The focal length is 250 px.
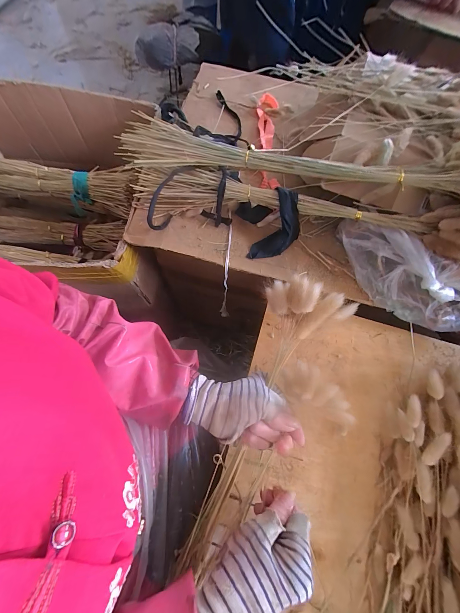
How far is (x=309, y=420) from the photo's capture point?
0.360 m

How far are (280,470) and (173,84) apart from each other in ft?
4.980

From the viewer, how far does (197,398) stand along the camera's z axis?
283mm

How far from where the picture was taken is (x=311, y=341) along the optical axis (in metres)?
0.398

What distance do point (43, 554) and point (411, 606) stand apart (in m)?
0.368

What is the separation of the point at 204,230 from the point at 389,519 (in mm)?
466

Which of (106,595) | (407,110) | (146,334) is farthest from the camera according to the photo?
(407,110)

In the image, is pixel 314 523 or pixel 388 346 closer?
pixel 314 523

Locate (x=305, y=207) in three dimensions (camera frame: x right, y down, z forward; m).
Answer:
(0.107, -0.140, 0.357)

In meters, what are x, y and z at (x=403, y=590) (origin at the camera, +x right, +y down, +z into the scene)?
(0.184, 0.301, 0.269)

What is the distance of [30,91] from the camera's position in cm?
59.6

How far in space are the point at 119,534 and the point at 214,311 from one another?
627 millimetres

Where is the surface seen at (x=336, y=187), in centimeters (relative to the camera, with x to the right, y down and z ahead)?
(15.9, -17.8, 37.8)

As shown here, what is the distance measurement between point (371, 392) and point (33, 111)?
3.214 ft

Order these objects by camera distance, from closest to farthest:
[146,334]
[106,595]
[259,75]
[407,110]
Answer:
1. [106,595]
2. [146,334]
3. [407,110]
4. [259,75]

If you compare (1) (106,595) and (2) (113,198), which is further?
(2) (113,198)

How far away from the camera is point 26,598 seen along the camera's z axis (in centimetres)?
13.1

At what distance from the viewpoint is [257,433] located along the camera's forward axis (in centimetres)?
28.3

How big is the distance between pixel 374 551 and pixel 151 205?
532mm

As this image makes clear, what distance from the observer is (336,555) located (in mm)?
306

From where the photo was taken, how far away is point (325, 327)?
0.398 m

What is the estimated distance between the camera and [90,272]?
41.7 cm

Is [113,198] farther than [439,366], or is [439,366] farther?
[113,198]
